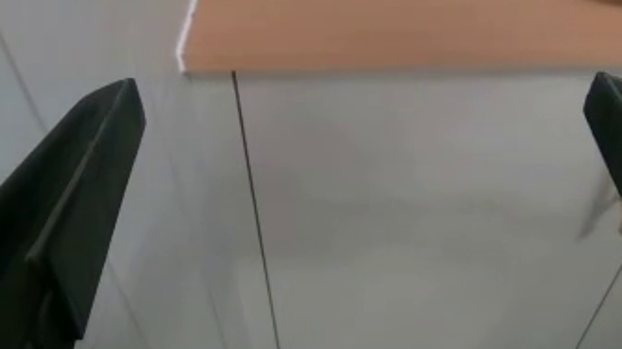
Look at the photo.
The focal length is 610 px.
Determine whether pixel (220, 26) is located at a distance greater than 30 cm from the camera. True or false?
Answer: true
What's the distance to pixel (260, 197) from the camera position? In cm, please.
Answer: Its depth is about 55.2 cm.
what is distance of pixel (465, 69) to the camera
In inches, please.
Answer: 17.3 in, roughly.
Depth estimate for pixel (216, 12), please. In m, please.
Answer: 0.452 m, roughly.
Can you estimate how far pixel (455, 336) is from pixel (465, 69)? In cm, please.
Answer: 44.1 cm or so.
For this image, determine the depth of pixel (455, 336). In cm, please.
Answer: Around 77.2 cm.
